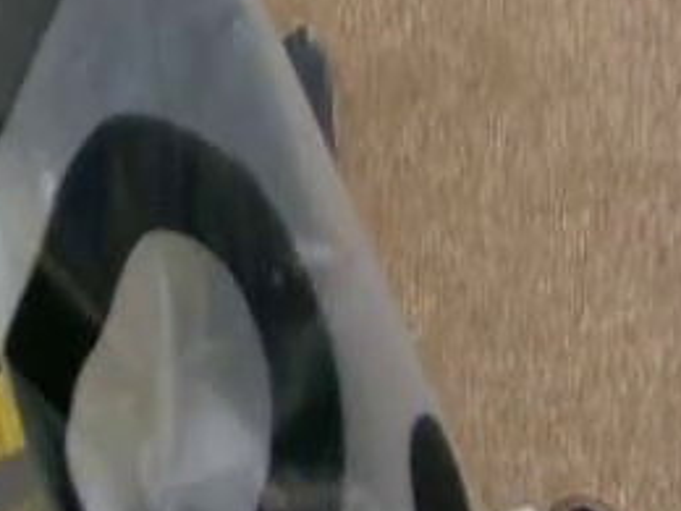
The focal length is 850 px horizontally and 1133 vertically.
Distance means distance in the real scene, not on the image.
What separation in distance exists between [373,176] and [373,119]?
2.1 centimetres

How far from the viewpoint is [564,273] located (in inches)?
14.69

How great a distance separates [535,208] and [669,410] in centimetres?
7.7

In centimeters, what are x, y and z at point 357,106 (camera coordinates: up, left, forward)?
(5.2, -0.6, 40.6)

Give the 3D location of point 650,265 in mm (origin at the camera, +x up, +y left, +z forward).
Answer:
(-3, -118, 371)

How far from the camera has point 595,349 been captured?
364 millimetres

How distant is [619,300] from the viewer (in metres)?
0.369

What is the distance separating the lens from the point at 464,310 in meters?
0.374

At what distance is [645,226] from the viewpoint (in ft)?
1.231

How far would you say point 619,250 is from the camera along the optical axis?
1.226 ft

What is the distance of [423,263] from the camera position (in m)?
0.382

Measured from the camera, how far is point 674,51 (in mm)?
391

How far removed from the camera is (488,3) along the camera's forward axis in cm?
40.8

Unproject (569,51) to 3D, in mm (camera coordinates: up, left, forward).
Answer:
(65, -94, 396)
